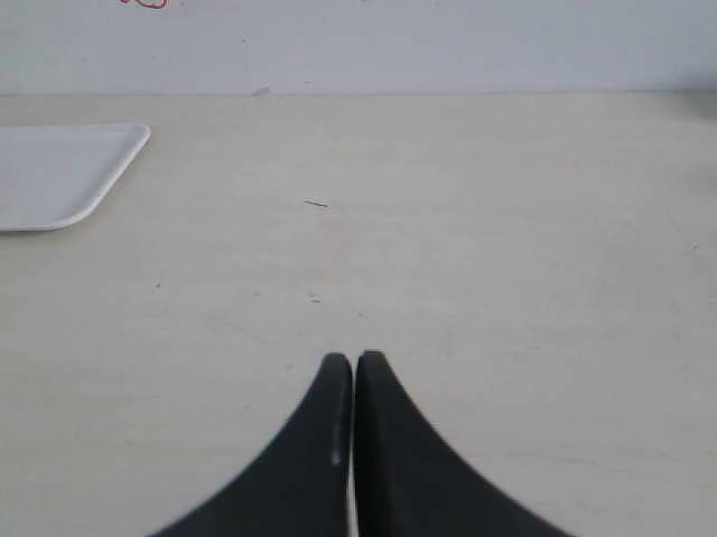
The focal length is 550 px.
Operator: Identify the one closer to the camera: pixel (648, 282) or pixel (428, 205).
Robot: pixel (648, 282)
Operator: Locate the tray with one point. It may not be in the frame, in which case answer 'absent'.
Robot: (56, 172)
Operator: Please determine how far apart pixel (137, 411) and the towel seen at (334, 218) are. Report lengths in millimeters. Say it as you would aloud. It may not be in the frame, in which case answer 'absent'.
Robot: absent
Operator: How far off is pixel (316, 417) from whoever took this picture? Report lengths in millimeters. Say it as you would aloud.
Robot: eighty-eight millimetres
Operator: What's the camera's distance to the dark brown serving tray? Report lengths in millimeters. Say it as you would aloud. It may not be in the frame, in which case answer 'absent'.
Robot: absent
